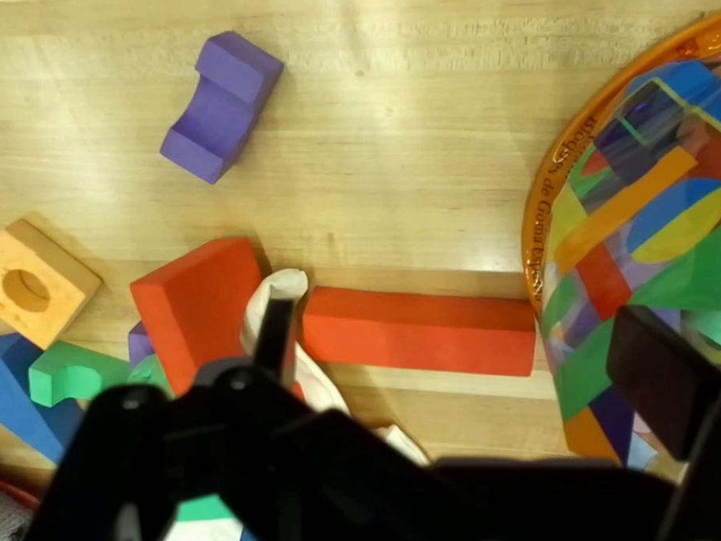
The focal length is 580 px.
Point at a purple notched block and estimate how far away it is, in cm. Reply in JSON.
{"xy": [222, 106], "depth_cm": 33.9}
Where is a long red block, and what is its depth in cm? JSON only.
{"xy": [419, 331], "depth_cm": 37.1}
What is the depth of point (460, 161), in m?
0.352
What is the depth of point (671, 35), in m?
0.307
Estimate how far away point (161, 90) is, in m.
0.362
